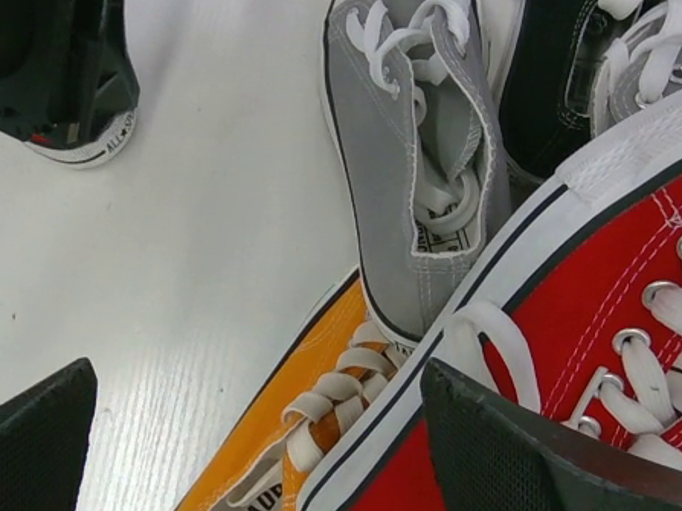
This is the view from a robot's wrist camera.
Q1. Would shifting the gripper to the left, as the camera sees it, shrink its sideways misalignment with the grey shoe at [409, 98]?
a. yes
b. no
A1. b. no

Q2. To approach the grey shoe from its side facing toward the gripper, should you come in from the left or right, in the camera's view?
a. right
b. left
A2. b. left

